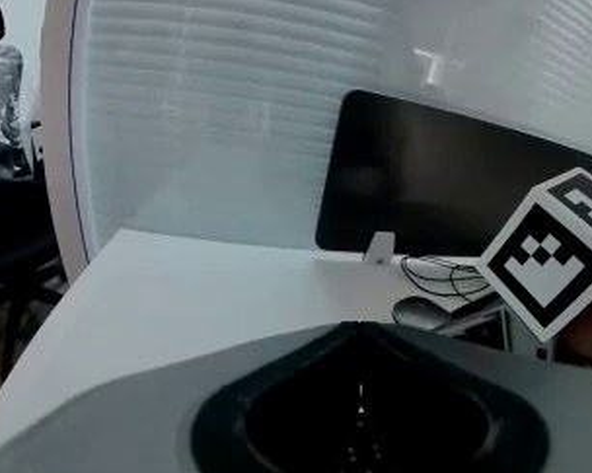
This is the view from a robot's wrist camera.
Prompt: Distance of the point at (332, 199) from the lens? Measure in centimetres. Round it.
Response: 40 centimetres.

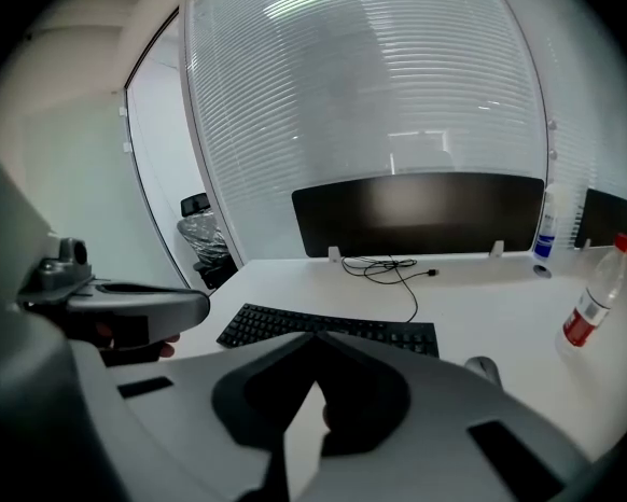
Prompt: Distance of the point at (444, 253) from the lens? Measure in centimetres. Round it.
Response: 42 centimetres.

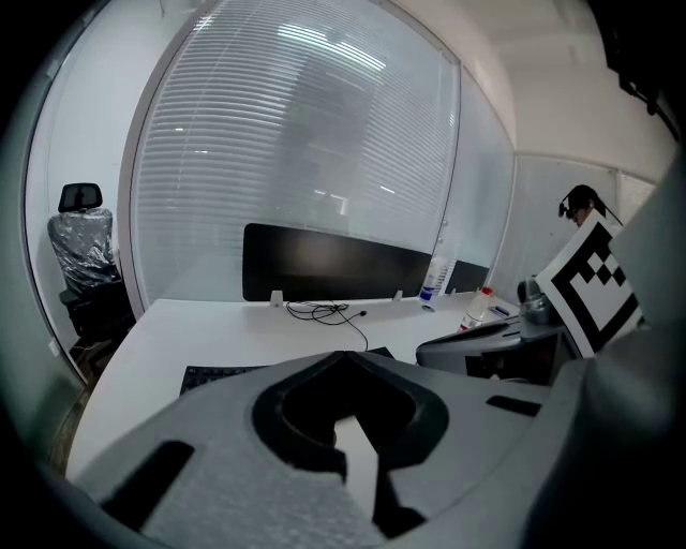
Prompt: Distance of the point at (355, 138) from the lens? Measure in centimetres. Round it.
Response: 45 centimetres.

